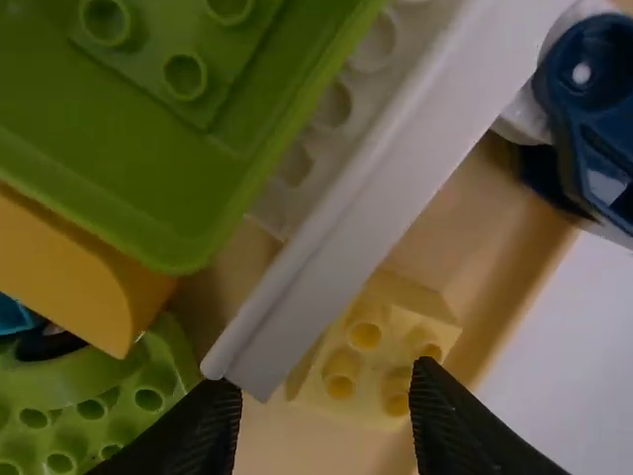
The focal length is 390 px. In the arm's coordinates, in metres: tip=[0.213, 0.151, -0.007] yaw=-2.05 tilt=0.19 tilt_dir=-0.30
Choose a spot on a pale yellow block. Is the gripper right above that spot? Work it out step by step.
Pale yellow block: pixel (371, 357)
Where the gripper would land: (326, 381)
Error right in the image ≈ 0.010 m
Error up in the image ≈ 0.007 m
Image right, in the arm's axes = (cos(yaw), sin(yaw)) = (cos(-2.05), sin(-2.05)) = (-0.461, -0.887)
Image up, in the arm's axes = (-sin(yaw), cos(yaw)) = (0.887, -0.461)
Move = error right * image right + error up * image up = 0.010 * (-0.461, -0.887) + 0.007 * (0.887, -0.461) = (0.002, -0.012) m
New position = tip + move = (0.213, 0.151) + (0.002, -0.012) = (0.215, 0.139) m
Distance to move = sqrt(0.002^2 + (-0.012)^2) = 0.012 m
Lined up (within 0.02 m)? 0.012 < 0.02, so yes
